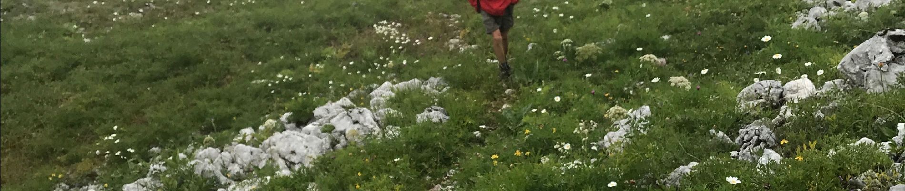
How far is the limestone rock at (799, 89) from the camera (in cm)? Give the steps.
Edges: (783, 97), (815, 85)
Physical size ≈ 37.9 cm
Apparent size = √((815 - 783)² + (97 - 85)²) = 34 px
Focal length ≈ 520 px
Depth = focal length · physical size / apparent size = 520 · 37.9 / 34 = 579.6 cm
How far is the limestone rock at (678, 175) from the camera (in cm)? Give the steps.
Edges: (666, 186), (694, 161)
Physical size ≈ 34.6 cm
Apparent size = √((694 - 666)² + (186 - 161)²) = 38 px
Depth = focal length · physical size / apparent size = 520 · 34.6 / 38 = 473.5 cm
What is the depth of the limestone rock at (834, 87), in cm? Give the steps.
Edges: (817, 91), (850, 84)
Physical size ≈ 36.6 cm
Apparent size = √((850 - 817)² + (91 - 84)²) = 34 px
Depth = focal length · physical size / apparent size = 520 · 36.6 / 34 = 559.8 cm
